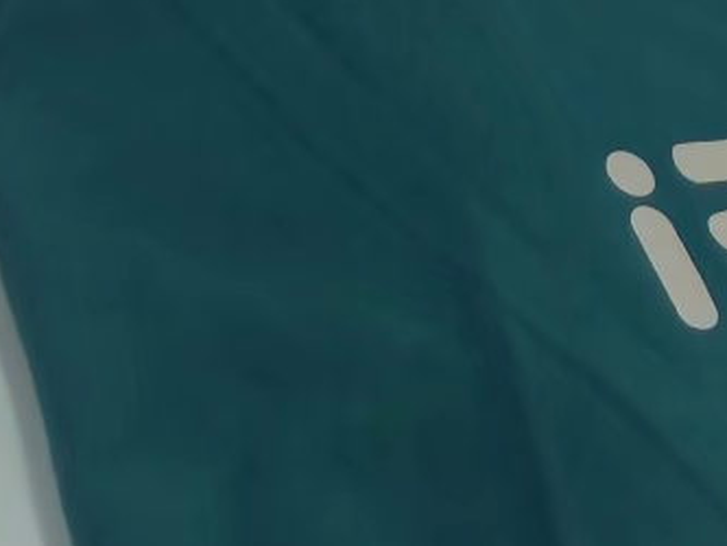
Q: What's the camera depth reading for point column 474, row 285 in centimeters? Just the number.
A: 28.0
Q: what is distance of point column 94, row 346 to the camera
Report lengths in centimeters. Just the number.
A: 23.9
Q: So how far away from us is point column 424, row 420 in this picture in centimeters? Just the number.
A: 25.7
